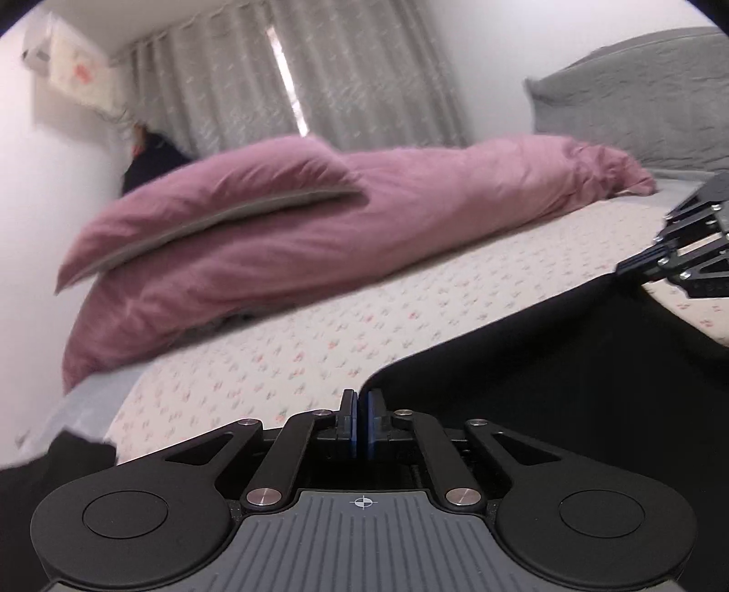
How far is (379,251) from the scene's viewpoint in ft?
1.895

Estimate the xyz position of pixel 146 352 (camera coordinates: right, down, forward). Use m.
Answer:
(-0.400, 0.075, 0.524)

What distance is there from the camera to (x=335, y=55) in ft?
6.427

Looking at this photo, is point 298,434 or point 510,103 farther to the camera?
point 510,103

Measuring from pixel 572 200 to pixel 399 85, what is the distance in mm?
1973

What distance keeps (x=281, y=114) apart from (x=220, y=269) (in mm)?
2022

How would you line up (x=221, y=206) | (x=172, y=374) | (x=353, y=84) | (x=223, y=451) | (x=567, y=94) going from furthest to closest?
1. (x=353, y=84)
2. (x=567, y=94)
3. (x=221, y=206)
4. (x=172, y=374)
5. (x=223, y=451)

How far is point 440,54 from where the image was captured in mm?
2069

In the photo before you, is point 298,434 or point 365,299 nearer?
point 298,434

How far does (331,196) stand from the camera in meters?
0.592

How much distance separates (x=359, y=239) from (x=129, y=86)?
2595 mm

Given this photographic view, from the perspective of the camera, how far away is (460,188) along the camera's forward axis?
620mm

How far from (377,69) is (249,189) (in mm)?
2219

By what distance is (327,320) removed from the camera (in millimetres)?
482

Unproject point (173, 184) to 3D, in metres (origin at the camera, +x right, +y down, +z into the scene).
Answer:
(-0.354, -0.236, 0.526)

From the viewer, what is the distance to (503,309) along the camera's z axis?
0.365 m

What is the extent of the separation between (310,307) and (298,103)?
210.7 centimetres

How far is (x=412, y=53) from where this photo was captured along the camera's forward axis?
80.34 inches

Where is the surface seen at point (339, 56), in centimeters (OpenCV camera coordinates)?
(-18.6, -187.6, 196.5)

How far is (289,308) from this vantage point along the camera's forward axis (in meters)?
0.581

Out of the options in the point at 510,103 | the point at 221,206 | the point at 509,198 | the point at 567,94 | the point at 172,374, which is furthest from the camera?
the point at 510,103

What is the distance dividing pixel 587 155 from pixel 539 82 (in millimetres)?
991

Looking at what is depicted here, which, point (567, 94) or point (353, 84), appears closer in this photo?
point (567, 94)
